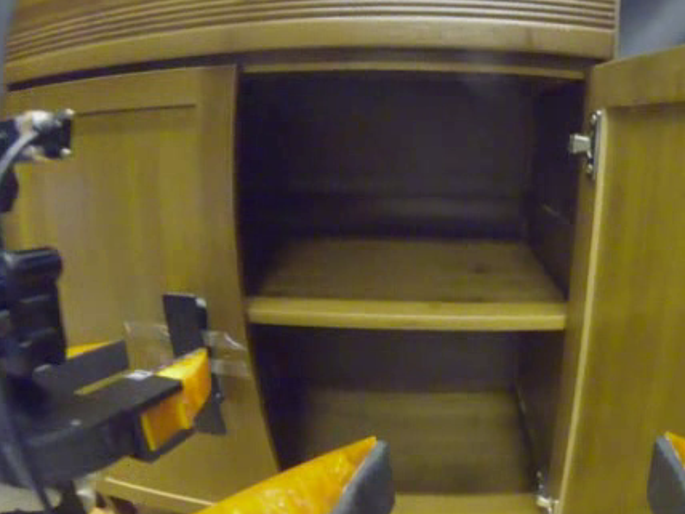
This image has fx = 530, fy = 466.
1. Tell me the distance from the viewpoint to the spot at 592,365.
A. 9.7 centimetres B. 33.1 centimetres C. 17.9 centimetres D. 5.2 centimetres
B
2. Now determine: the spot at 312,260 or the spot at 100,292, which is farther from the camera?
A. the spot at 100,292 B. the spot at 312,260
B
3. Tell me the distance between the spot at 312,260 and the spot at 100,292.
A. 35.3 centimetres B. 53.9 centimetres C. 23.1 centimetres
C
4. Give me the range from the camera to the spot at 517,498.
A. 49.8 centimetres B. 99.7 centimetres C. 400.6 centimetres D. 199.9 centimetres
A
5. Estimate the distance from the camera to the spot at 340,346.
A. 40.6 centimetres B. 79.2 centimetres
B
